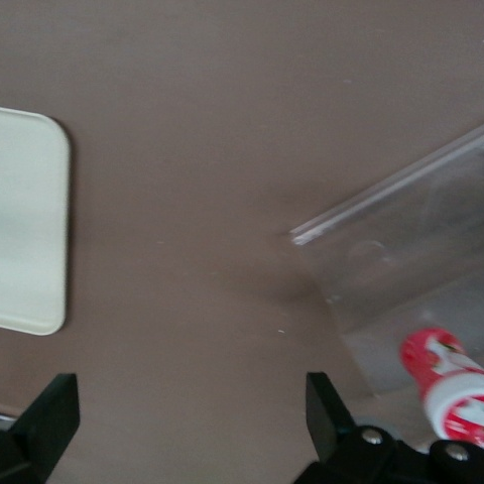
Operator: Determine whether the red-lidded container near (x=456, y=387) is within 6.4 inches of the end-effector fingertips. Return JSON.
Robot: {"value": false}
